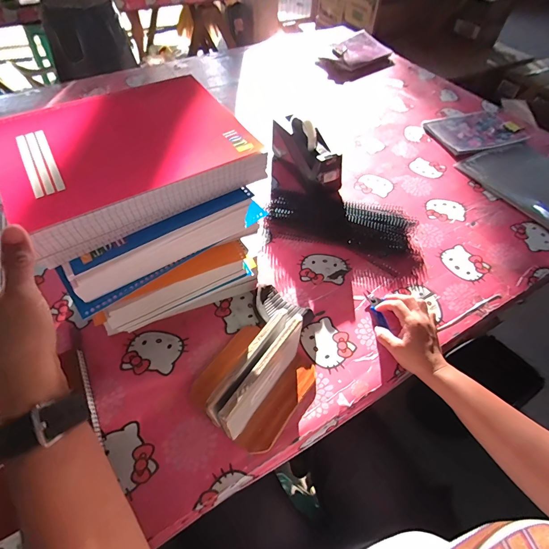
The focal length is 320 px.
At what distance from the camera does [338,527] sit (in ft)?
1.42

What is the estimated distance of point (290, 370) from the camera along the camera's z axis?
0.48 m

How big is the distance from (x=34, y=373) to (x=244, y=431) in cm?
28.5

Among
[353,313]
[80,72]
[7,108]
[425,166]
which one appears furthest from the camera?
[80,72]

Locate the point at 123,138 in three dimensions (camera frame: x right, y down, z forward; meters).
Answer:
(-0.168, -0.152, 0.361)

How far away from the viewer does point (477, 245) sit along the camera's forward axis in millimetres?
640

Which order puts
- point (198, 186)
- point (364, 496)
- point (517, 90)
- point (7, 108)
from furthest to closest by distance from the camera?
1. point (517, 90)
2. point (7, 108)
3. point (364, 496)
4. point (198, 186)

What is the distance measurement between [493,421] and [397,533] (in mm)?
187

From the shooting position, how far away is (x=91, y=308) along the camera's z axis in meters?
0.35

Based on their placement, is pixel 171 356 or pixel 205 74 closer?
pixel 171 356

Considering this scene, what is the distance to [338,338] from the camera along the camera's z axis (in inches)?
20.47

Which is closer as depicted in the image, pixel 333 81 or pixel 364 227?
pixel 364 227

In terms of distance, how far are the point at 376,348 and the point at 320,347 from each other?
8.8 cm

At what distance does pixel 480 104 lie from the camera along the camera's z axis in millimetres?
962

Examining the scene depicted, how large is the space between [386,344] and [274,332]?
19.3 centimetres

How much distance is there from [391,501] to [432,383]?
0.576 feet

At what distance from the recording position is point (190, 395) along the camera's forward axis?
0.46 m

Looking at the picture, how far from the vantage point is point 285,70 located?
3.902ft

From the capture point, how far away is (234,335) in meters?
0.52

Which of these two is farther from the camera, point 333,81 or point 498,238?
point 333,81

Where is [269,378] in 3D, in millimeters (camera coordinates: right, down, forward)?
(-6, 134, 419)

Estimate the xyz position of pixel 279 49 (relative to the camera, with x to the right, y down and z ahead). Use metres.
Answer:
(0.020, -0.883, 1.275)

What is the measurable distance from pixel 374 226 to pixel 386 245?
0.139ft
